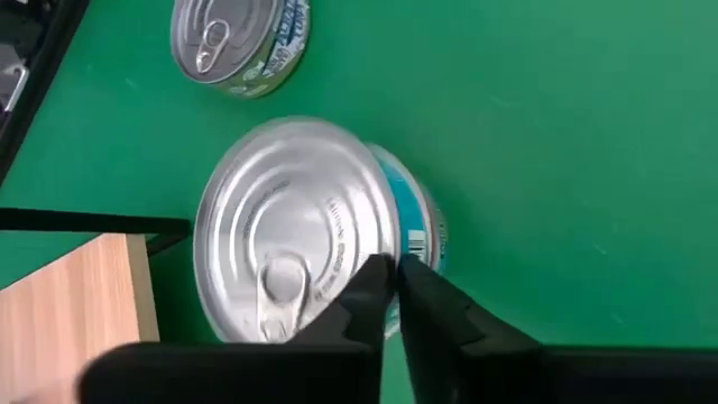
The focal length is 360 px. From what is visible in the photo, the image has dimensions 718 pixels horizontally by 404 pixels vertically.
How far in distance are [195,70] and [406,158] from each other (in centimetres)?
13.7

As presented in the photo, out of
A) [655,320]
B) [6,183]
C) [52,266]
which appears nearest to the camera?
[655,320]

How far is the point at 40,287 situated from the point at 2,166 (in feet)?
0.761

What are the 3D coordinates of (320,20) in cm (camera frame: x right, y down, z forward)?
(-2.5, -11.0, 21.4)

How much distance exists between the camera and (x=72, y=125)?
0.333 meters

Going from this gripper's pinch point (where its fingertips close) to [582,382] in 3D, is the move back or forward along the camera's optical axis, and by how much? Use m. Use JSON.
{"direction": "back", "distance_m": 0.074}

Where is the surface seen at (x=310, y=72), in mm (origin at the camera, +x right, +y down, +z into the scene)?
(-31, -79, 215)

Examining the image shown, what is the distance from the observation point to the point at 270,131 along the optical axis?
0.414 feet

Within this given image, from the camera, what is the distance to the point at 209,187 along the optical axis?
0.438 feet

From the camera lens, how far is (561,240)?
150 millimetres

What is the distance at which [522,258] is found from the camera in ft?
0.513

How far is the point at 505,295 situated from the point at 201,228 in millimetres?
128

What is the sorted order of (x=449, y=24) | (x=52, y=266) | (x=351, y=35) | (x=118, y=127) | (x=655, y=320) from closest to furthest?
(x=655, y=320), (x=449, y=24), (x=351, y=35), (x=52, y=266), (x=118, y=127)

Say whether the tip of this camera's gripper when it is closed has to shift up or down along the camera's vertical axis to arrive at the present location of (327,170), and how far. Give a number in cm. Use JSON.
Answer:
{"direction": "up", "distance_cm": 3.0}

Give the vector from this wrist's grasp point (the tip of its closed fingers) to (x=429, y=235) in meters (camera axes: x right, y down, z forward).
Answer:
(0.012, -0.009, 0.011)

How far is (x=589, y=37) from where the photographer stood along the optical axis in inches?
5.94

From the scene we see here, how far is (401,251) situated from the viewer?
105 mm

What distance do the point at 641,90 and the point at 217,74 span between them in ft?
0.672

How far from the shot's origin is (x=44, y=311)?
244 millimetres

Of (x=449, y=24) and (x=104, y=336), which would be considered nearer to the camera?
(x=449, y=24)

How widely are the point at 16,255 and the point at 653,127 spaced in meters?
0.516

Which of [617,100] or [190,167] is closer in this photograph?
[617,100]

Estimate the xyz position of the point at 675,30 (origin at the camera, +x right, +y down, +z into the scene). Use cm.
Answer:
(12.0, -6.7, 13.8)

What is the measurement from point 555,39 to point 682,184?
0.077 meters

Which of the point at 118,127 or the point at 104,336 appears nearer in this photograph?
the point at 104,336

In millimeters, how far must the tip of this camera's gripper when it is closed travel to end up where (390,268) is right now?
8

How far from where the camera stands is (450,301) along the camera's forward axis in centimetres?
7.3
